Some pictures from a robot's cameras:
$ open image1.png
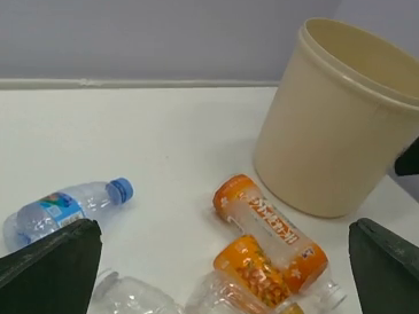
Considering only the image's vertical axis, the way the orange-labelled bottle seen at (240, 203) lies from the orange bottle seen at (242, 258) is up.
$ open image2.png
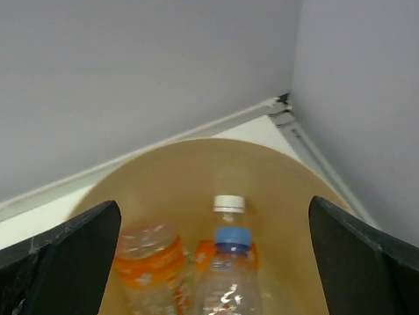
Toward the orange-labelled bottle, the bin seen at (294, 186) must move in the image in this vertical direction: down.
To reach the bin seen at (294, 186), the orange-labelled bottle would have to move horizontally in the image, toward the right.
